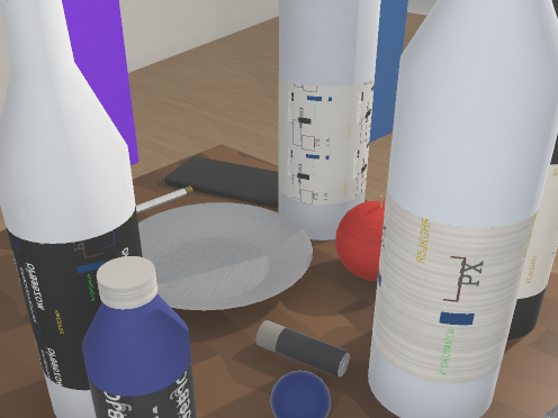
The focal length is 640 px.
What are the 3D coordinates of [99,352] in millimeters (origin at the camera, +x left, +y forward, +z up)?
(94, 328, -75)

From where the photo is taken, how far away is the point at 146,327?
32.7 cm

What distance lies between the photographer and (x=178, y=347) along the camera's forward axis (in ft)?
1.111

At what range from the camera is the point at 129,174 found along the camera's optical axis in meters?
0.371

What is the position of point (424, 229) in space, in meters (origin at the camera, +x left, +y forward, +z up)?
(-0.082, 0.365, -0.012)

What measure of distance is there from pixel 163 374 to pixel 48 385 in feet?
0.422

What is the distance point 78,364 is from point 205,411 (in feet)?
0.323

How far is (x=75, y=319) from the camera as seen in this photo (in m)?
0.373

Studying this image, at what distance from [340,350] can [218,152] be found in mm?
426

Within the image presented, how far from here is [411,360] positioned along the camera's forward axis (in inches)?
16.09

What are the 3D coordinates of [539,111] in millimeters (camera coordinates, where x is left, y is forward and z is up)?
(-128, 327, 48)

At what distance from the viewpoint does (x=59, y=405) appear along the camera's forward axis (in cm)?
41.7

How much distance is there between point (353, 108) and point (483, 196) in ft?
0.837

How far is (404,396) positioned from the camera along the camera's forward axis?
42.5 centimetres

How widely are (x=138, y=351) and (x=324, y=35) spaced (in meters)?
0.329

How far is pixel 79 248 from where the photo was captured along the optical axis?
1.155ft

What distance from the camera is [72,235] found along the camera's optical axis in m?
0.347
